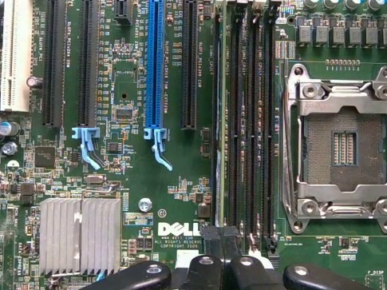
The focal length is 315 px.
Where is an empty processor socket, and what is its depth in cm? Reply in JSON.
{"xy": [346, 146], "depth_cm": 19.3}
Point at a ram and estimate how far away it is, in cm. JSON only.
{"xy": [222, 107], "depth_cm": 18.5}
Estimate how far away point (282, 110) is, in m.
0.192
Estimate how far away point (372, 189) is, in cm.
18.9
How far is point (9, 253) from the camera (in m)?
0.188
